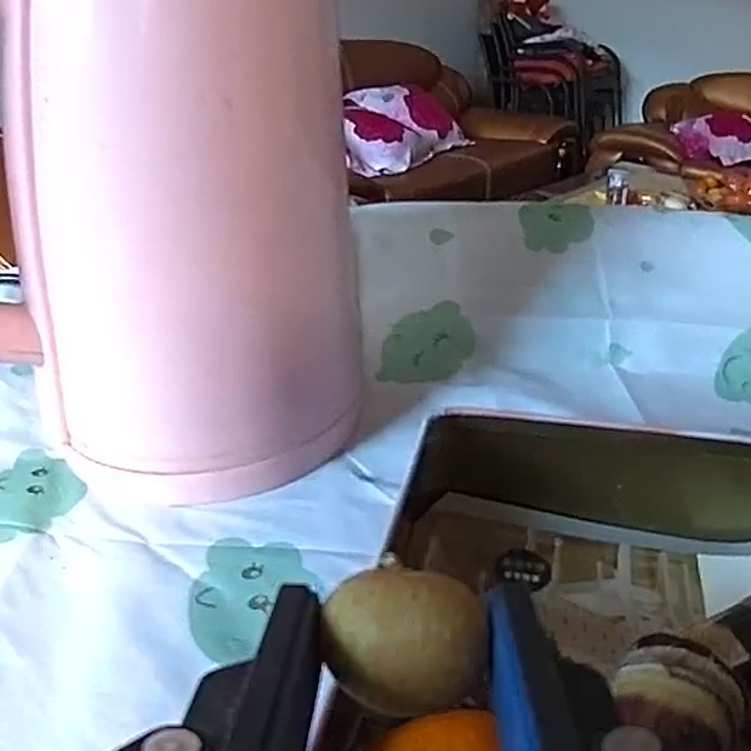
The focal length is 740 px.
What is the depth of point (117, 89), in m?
0.20
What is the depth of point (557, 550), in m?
0.24
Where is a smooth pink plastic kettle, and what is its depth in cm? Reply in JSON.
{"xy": [194, 174], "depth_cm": 22.5}
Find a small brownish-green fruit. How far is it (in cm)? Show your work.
Pixel: (403, 641)
Endpoints: (330, 646), (486, 630)
Size in the image = sqrt((486 - 330)^2 + (646 - 630)^2) = 157 px
True size ≈ 2.4 cm
Distance from the camera = focal length * true size / size in the image = 740 * 2.4 / 157 = 11.3 cm
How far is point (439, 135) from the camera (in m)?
2.95
